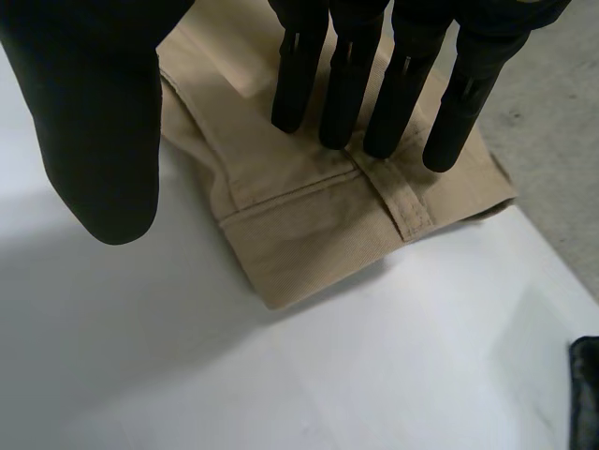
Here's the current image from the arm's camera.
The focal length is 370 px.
the depth at pixel column 562, row 138?
(1) 363 mm
(2) 179 mm
(3) 255 mm
(4) 517 mm
Answer: 4
Camera distance of pixel column 551, row 202?
(1) 543 mm
(2) 1125 mm
Answer: 1
Please tell me the depth of pixel column 522, row 191 as seen from the camera.
(1) 151 mm
(2) 561 mm
(3) 291 mm
Answer: 2
Report the depth value at pixel column 587, row 229.
(1) 308 mm
(2) 181 mm
(3) 526 mm
(4) 897 mm
Answer: 3
Please report the distance between the lens and pixel column 539, row 202.
(1) 552 mm
(2) 2423 mm
(3) 5079 mm
(4) 1156 mm
Answer: 1
depth from camera for pixel column 533, row 104
(1) 894 mm
(2) 527 mm
Answer: 2
